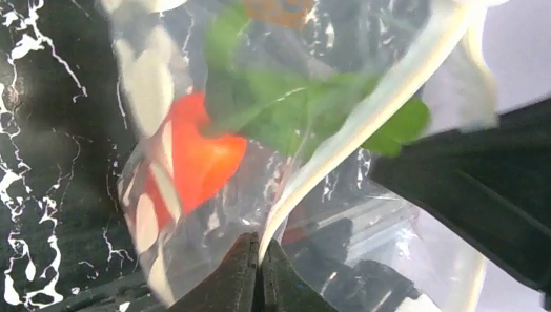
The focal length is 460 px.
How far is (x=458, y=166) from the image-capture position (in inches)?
6.97

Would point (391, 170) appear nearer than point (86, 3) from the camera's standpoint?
Yes

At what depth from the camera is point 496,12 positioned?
60.2cm

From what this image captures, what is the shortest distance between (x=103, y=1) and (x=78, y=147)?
9.7 cm

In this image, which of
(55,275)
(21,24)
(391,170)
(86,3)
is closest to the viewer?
(391,170)

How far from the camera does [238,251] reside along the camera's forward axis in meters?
0.124

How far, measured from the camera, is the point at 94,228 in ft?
1.111

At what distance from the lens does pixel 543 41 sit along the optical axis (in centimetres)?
56.9

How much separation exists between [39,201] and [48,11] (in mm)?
123

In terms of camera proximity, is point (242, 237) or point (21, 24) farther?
point (21, 24)

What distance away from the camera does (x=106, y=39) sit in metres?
0.301

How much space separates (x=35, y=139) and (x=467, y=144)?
0.254 m

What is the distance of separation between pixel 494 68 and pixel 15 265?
0.596 meters

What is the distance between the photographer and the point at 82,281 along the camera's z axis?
34.6cm

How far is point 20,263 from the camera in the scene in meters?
0.306

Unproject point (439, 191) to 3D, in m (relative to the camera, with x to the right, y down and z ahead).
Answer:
(0.066, 0.015, 0.184)

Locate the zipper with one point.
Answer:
[374,103]

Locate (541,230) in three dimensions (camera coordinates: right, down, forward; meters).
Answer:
(0.098, 0.028, 0.167)
